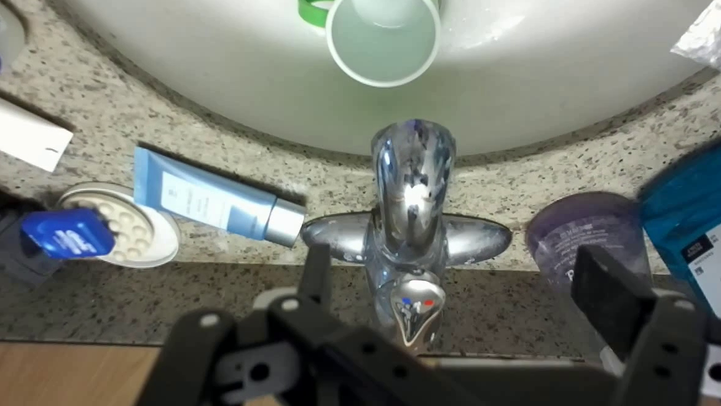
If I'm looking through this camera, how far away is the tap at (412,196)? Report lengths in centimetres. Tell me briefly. The tap at (412,196) has a depth from the camera of 22.1 cm.
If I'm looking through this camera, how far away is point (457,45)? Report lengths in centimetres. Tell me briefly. Point (457,45) has a depth from the camera of 37.1 cm.
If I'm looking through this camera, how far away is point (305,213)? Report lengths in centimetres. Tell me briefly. Point (305,213) has a depth from the camera of 33.8 cm.
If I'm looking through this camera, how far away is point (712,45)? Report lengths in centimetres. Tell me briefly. Point (712,45) has a depth from the camera of 23.9 cm.
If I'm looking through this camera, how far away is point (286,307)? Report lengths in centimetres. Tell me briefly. Point (286,307) has a depth from the camera of 11.3 cm.
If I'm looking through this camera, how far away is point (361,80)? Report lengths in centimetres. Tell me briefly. Point (361,80) has a depth from the camera of 32.4 cm.
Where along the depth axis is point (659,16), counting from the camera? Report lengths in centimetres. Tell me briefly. From the viewpoint of this photo, point (659,16) is 30.4 cm away.
